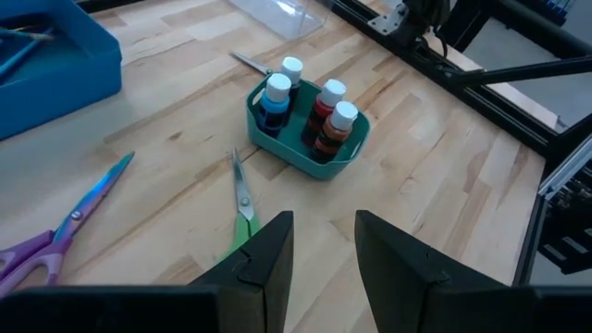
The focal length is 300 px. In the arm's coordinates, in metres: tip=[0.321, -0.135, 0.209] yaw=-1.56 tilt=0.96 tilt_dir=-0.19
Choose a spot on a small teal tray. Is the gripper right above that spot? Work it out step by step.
Small teal tray: at (282, 149)
Spot straight below the gripper: (247, 312)
Error right in the image ≈ 0.024 m
Error up in the image ≈ 0.184 m
Image right, in the arm's axes = (cos(yaw), sin(yaw)) = (cos(-1.56), sin(-1.56)) = (0.011, -1.000)
Image up, in the arm's axes = (-sin(yaw), cos(yaw)) = (1.000, 0.011)
Move = error right * image right + error up * image up = 0.024 * (0.011, -1.000) + 0.184 * (1.000, 0.011) = (0.184, -0.022) m
Goal = tip + move = (0.321, -0.135) + (0.184, -0.022) = (0.505, -0.157) m
Length of the move = sqrt(0.184^2 + (-0.022)^2) = 0.185 m
Lined up (within 0.02 m)? 0.185 >= 0.02, so no
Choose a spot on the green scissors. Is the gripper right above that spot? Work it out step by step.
Green scissors: at (247, 227)
Spot straight below the gripper: (247, 312)
Error right in the image ≈ -0.008 m
Error up in the image ≈ 0.087 m
Image right, in the arm's axes = (cos(yaw), sin(yaw)) = (cos(-1.56), sin(-1.56)) = (0.011, -1.000)
Image up, in the arm's axes = (-sin(yaw), cos(yaw)) = (1.000, 0.011)
Move = error right * image right + error up * image up = -0.008 * (0.011, -1.000) + 0.087 * (1.000, 0.011) = (0.087, 0.009) m
Goal = tip + move = (0.321, -0.135) + (0.087, 0.009) = (0.408, -0.126) m
Length of the move = sqrt(0.087^2 + 0.009^2) = 0.087 m
Lined up (within 0.02 m)? 0.087 >= 0.02, so no
